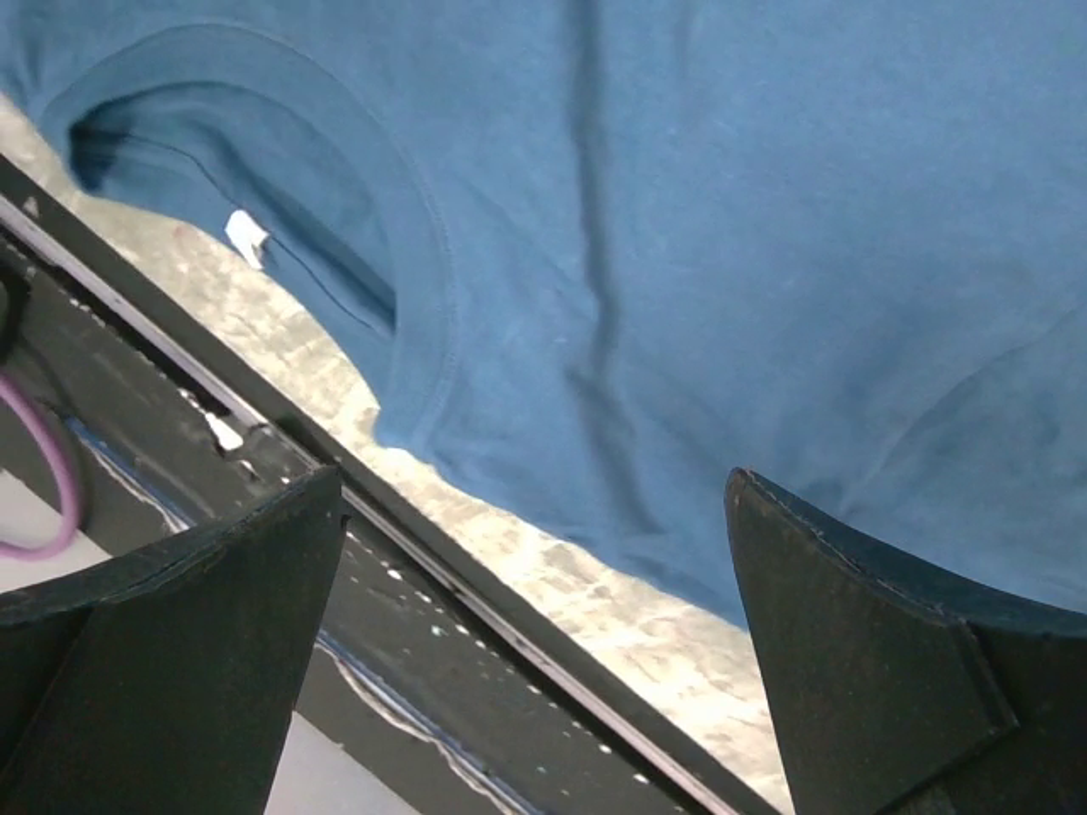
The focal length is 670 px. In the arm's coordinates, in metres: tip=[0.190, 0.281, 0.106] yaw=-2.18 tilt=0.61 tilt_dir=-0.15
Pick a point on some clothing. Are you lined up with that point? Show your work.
Clothing: at (629, 250)
Going straight down, the gripper lands at: (620, 378)
Offset right in the image ≈ 0.001 m
Offset up in the image ≈ 0.042 m
Image right, in the arm's axes = (cos(yaw), sin(yaw)) = (cos(-2.18), sin(-2.18)) = (-0.572, -0.820)
Image up, in the arm's axes = (-sin(yaw), cos(yaw)) = (0.820, -0.572)
Move = offset right · image right + offset up · image up = 0.001 · (-0.572, -0.820) + 0.042 · (0.820, -0.572) = (0.034, -0.025) m
Target = tip + move = (0.190, 0.281) + (0.034, -0.025) = (0.224, 0.256) m
Length of the move = √(0.034² + (-0.025)²) = 0.042 m
Lined up (within 0.02 m)? 0.042 ≥ 0.02, so no
